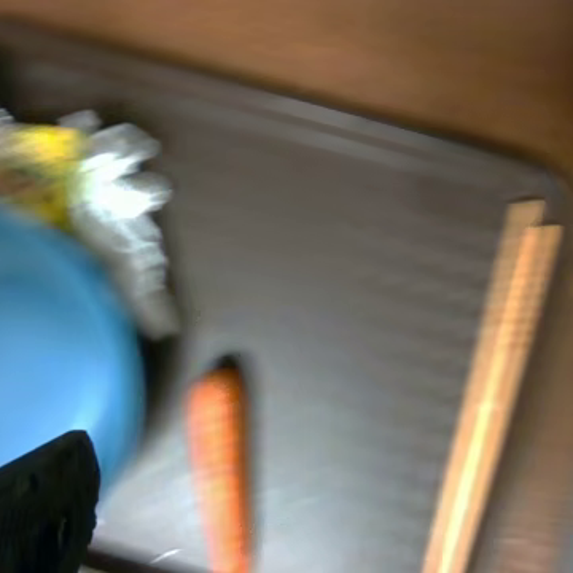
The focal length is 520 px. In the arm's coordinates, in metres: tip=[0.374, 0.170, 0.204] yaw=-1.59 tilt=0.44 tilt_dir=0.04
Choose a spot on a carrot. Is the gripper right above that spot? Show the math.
Carrot: at (215, 419)
Where the gripper would land: (348, 348)
Error right in the picture ≈ -0.072 m
Error up in the picture ≈ -0.037 m
Picture right, in the arm's axes = (cos(yaw), sin(yaw)) = (cos(-1.59), sin(-1.59)) = (-0.019, -1.000)
Picture up, in the arm's axes = (-sin(yaw), cos(yaw)) = (1.000, -0.019)
Move = error right * picture right + error up * picture up = -0.072 * (-0.019, -1.000) + (-0.037) * (1.000, -0.019) = (-0.036, 0.073) m
Goal = tip + move = (0.374, 0.170) + (-0.036, 0.073) = (0.338, 0.243) m
Distance to move = sqrt((-0.036)^2 + 0.073^2) = 0.081 m
Lined up (within 0.02 m)? 0.081 >= 0.02, so no
